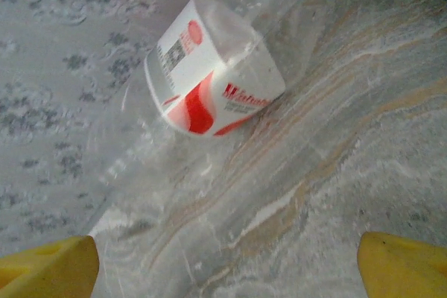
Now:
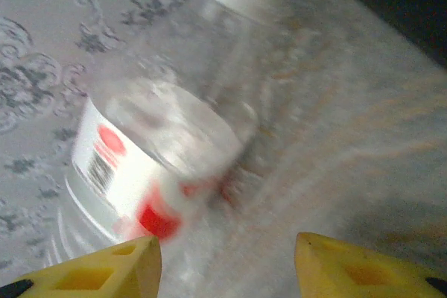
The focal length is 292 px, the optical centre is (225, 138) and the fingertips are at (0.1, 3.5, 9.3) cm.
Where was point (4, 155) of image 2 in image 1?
[67, 47]
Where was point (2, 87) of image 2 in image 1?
out of view
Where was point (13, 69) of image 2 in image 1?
out of view
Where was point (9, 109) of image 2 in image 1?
[84, 2]
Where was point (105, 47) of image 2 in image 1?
out of view
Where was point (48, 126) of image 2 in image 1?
[107, 27]
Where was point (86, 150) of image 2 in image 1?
[172, 36]
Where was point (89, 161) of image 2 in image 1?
[171, 45]
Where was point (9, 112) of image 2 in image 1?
[83, 6]
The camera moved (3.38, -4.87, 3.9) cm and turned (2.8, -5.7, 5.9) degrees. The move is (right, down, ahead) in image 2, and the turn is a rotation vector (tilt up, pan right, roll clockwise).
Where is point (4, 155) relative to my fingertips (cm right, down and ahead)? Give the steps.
In image 1: (67, 47)
Lens distortion: small
Without the rotation = (67, 47) rotated by (-2.8, 5.7, -5.9) degrees = (97, 81)
Parallax in x = 97 - 4 = 93 px
Pixels from centre = 97 - 225 = -128 px
Depth = (focal length * move right - pixels from centre * move ahead) / parallax = (292 * 3.38 - (-128) * 3.9) / 93 = (986.96 - (-499.2)) / 93 = 1486.16 / 93 = 16.0 cm
Right of the camera ~ -12.3 cm
Down from the camera ~ 0.9 cm
Offset = (right, down, depth) - fingertips = (-12.3, 0.9, 16.0) - (0.1, 3.5, 9.3) = (-12.4, -2.6, 6.7) cm
Between the fingers? no
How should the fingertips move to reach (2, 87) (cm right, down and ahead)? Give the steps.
In image 1: out of view, so can't triangulate
Depth ~ 13.3 cm
Right of the camera ~ -10.3 cm
Down from the camera ~ -2.4 cm
Offset = (right, down, depth) - fingertips = (-10.3, -2.4, 13.3) - (0.1, 3.5, 9.3) = (-10.4, -5.9, 4.0) cm
Between the fingers? no
